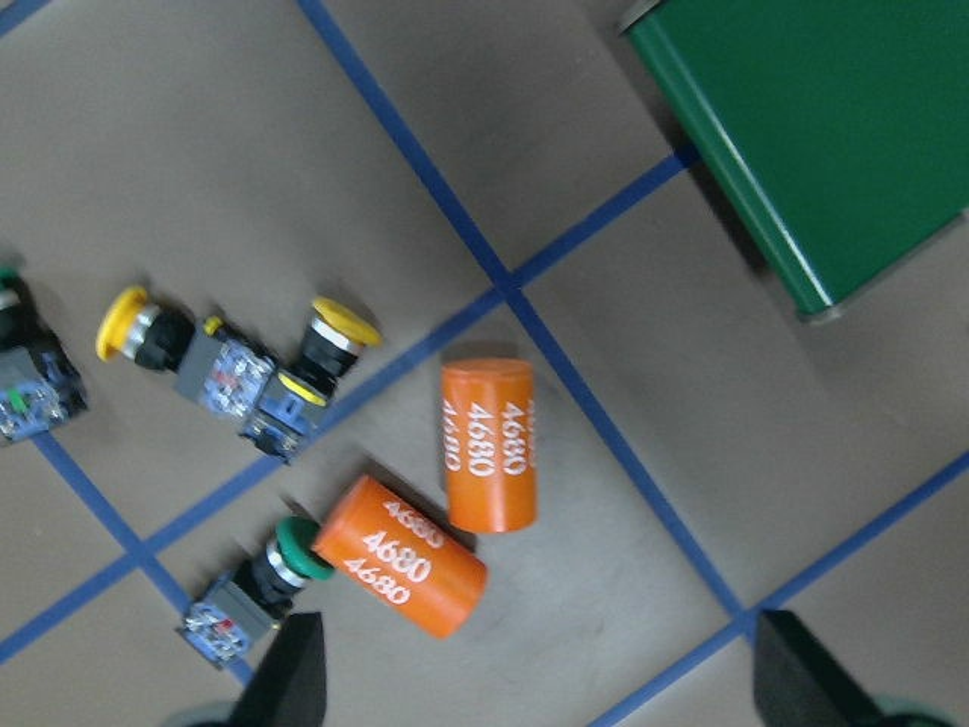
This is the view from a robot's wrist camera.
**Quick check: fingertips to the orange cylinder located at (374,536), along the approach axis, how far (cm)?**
16.9

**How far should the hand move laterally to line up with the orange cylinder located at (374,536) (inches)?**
left by 2.6

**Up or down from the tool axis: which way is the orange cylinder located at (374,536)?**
down

